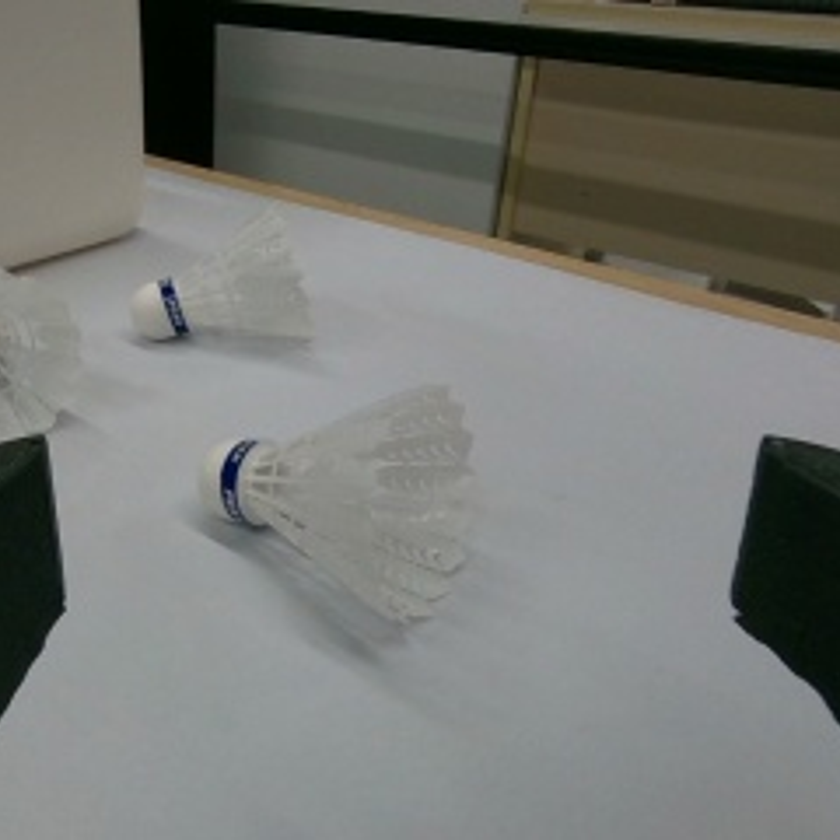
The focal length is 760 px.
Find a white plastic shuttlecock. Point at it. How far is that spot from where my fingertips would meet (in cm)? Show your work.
Where the fingertips would meet: pixel (387, 463), depth ≈ 11.2 cm
White plastic shuttlecock: pixel (358, 488), depth ≈ 18.6 cm
Forward = object depth - fingertip depth = 18.6 - 11.2 = 7.4 cm
Right of the fingertips ≈ -0.1 cm
Down from the fingertips ≈ 1.0 cm
Straight-line distance = √(forward² + right² + down²) = √(7.4² + (-0.1)² + 1.0²) = 7.5 cm
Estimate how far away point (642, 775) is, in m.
0.168
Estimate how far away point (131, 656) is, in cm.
19.1
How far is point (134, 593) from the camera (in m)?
0.210
